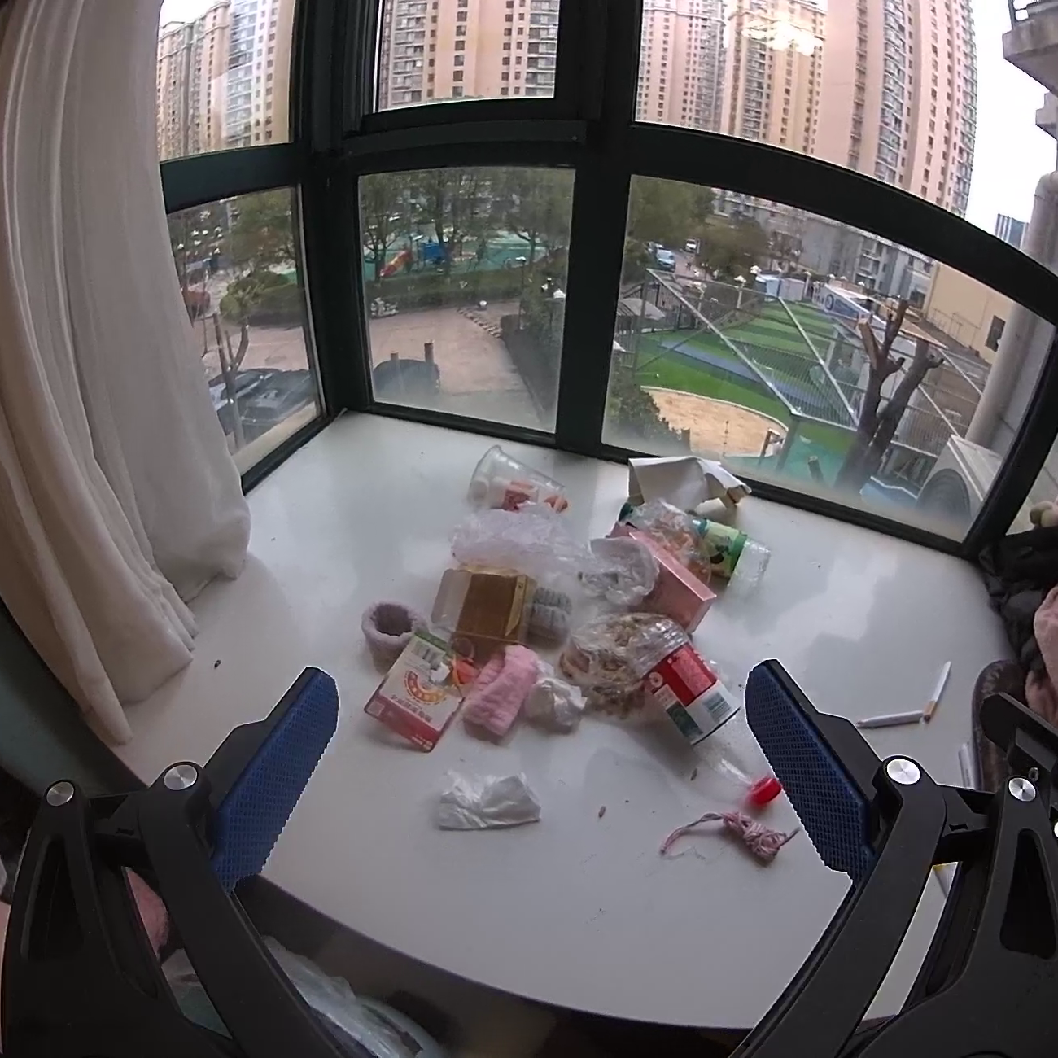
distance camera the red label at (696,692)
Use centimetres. Somewhere near 44.9 cm.
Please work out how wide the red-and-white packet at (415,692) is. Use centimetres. About 8.2 cm.
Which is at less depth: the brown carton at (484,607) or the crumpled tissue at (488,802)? Should be the crumpled tissue.
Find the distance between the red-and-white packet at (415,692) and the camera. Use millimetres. About 491 mm from the camera.
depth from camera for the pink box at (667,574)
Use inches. That's 23.1 in.
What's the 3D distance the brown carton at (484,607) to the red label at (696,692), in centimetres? approx 24.9 cm
